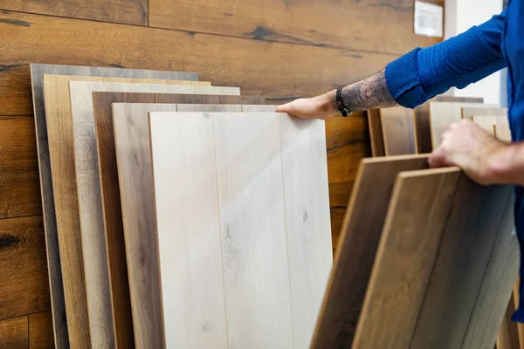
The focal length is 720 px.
How far does the camera sit from the vertical wood plank at (188, 229)? [metres] Roughly is fine.
1.8
How far from the camera would you say the stack of flooring samples at (177, 211) is? [metres] Roughly is fine.
1.8
Along the viewing direction, how far away is the shirt cuff? [metres] Roughly is fine.
2.0
Find the difference in distance from the camera, pixel (344, 157) versus the laminate flooring sample at (243, 226). [metres] Roughly is fine.
0.9
Measured from the camera, is pixel (340, 167) farther than pixel (486, 220)? True or false?
true
Please compute the straight-line distance between the stack of flooring samples at (177, 211) and the shirt cuff at (405, 80). [metres] Roughly is fine.
0.7
So how far away from us is pixel (416, 214) in this picture? [metres] Roughly is fine.
1.4
